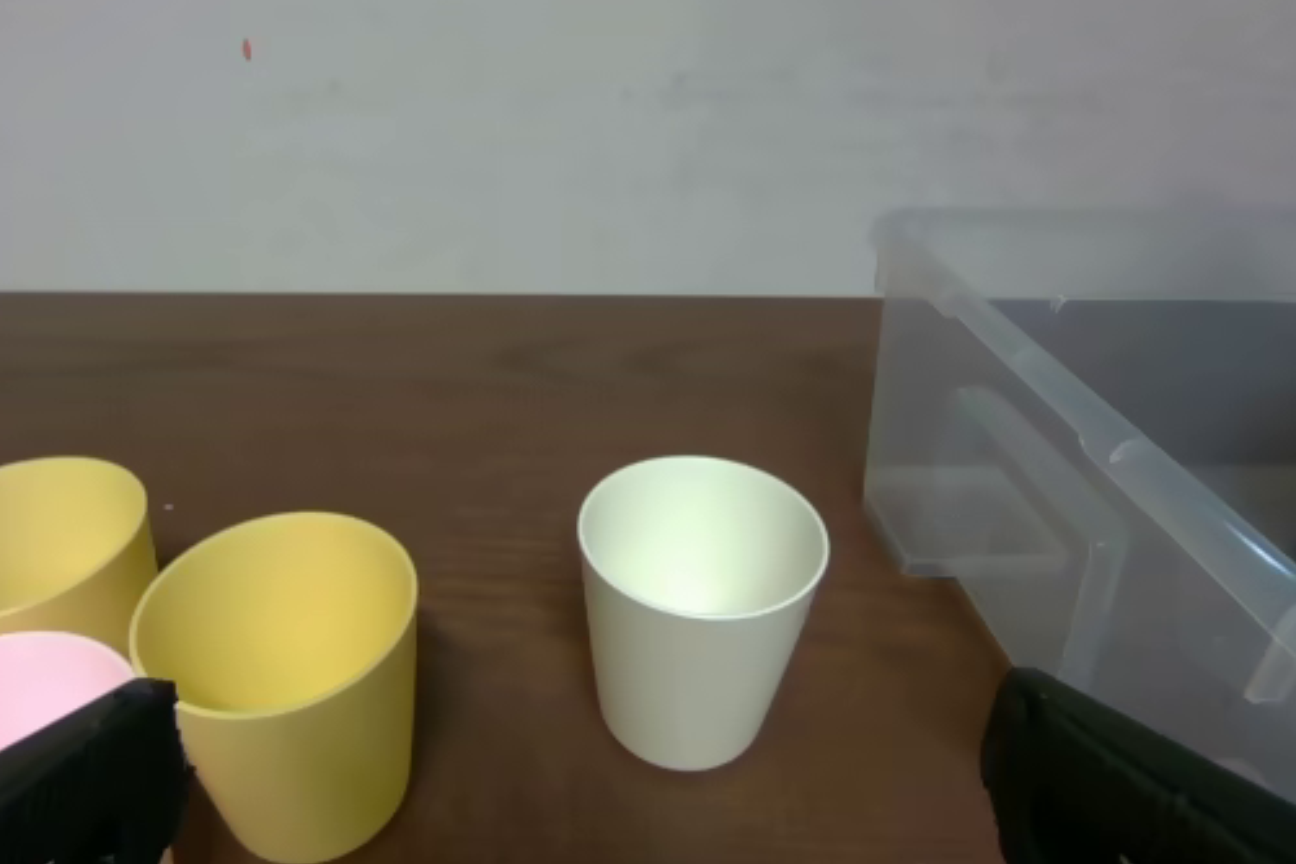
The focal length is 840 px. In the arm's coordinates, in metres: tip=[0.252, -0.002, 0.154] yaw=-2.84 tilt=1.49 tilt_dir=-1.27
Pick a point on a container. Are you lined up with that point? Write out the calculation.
Container: at (1121, 350)
Spot straight below the gripper: below the image
Error right in the image: about 0.253 m
Error up in the image: about 0.276 m
Image right, in the arm's axes = (cos(yaw), sin(yaw)) = (cos(-2.84), sin(-2.84)) = (-0.955, -0.297)
Image up, in the arm's axes = (-sin(yaw), cos(yaw)) = (0.297, -0.955)
Move = error right * image right + error up * image up = 0.253 * (-0.955, -0.297) + 0.276 * (0.297, -0.955) = (-0.160, -0.339) m
New position = tip + move = (0.252, -0.002) + (-0.160, -0.339) = (0.092, -0.341) m
Distance to move = sqrt((-0.160)^2 + (-0.339)^2) = 0.375 m
Lined up (within 0.02 m)? 0.375 >= 0.02, so no
